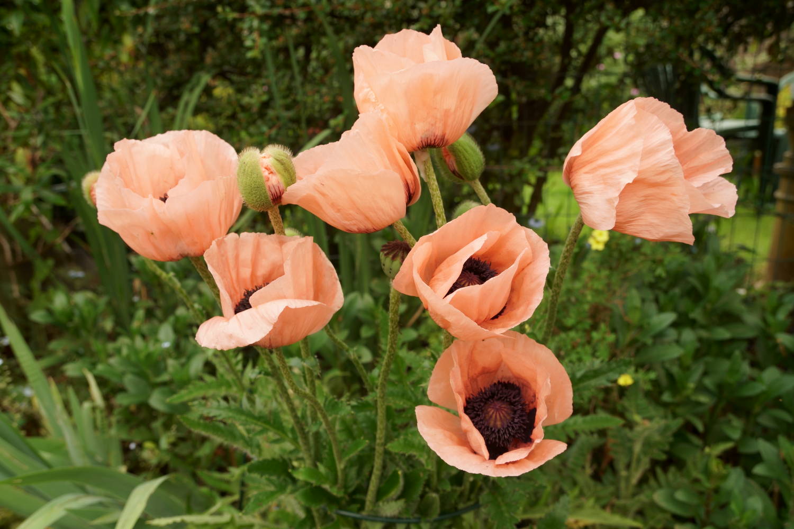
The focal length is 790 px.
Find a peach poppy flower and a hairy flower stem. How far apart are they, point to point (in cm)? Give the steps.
Peach poppy flower: pixel (649, 172), depth ≈ 49.4 cm
Hairy flower stem: pixel (382, 398), depth ≈ 58.9 cm
Gap in the image plane ≈ 23.0 cm
Depth gap = 58.9 - 49.4 = 9.5 cm
Distance = √(gap in the image plane² + depth gap²) = √(23.0² + 9.5²) = 24.9 cm
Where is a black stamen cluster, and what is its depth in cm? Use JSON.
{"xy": [500, 416], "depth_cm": 56.6}
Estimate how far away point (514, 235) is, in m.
0.503
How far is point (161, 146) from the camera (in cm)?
58.6
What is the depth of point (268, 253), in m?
0.544
